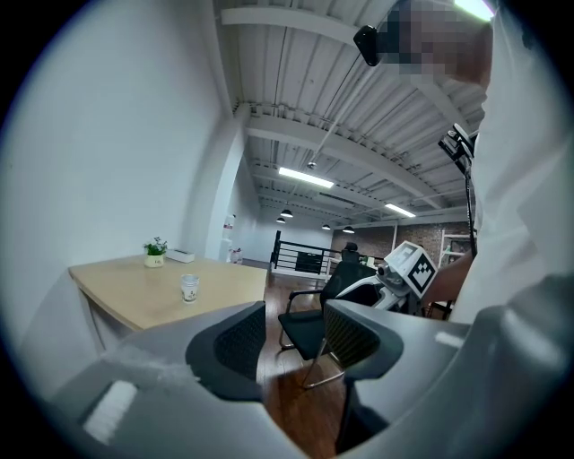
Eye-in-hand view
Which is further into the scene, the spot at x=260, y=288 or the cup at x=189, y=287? The spot at x=260, y=288 sits farther back.
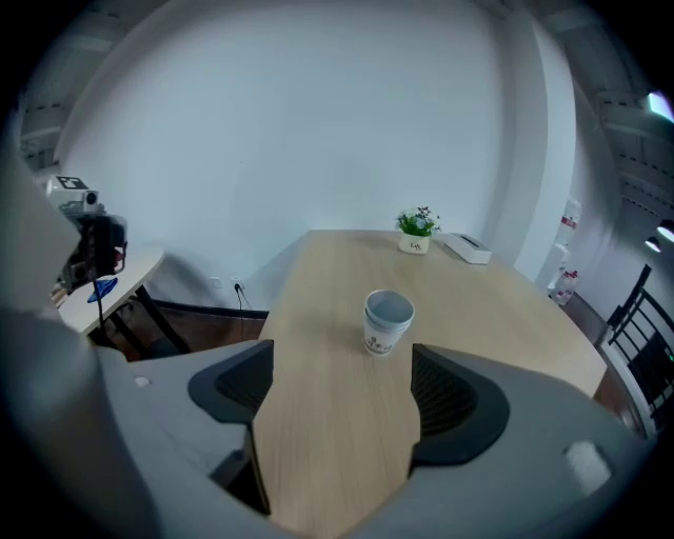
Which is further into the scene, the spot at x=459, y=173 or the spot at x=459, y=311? The spot at x=459, y=173 sits farther back.
